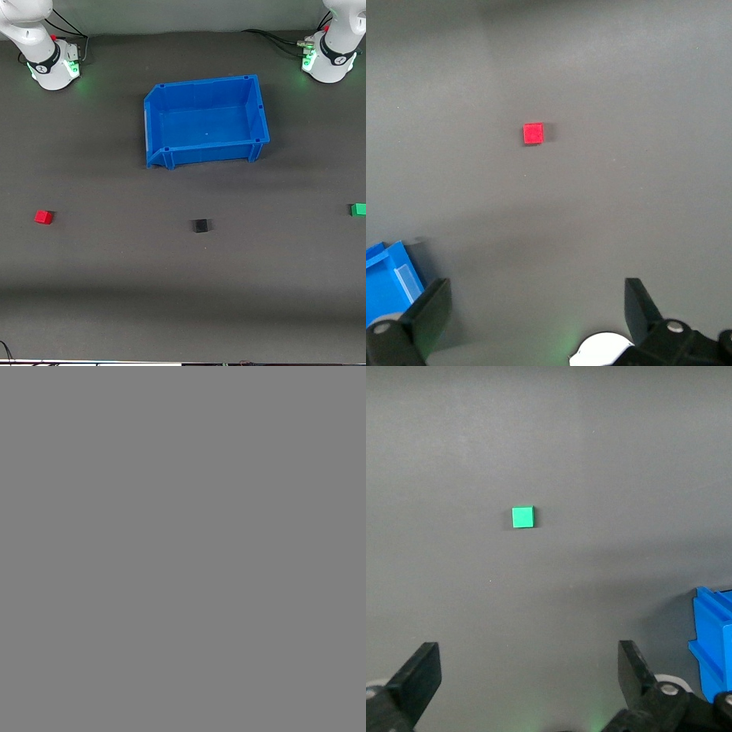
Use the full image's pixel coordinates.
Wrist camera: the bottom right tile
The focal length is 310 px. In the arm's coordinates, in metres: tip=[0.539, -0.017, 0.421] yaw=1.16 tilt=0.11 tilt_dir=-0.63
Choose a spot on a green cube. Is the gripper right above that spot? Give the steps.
Green cube: at (522, 516)
Spot straight below the gripper: (549, 536)
Error right in the image ≈ -0.045 m
Error up in the image ≈ 0.041 m
Image right, in the arm's axes = (cos(yaw), sin(yaw)) = (cos(1.16), sin(1.16)) = (0.399, 0.917)
Image up, in the arm's axes = (-sin(yaw), cos(yaw)) = (-0.917, 0.399)
Move = error right · image right + error up · image up = -0.045 · (0.399, 0.917) + 0.041 · (-0.917, 0.399) = (-0.056, -0.025) m
New position = tip + move = (0.539, -0.017) + (-0.056, -0.025) = (0.483, -0.042) m
Distance to move = √((-0.056)² + (-0.025)²) = 0.061 m
Lined up (within 0.02 m)? 0.061 ≥ 0.02, so no
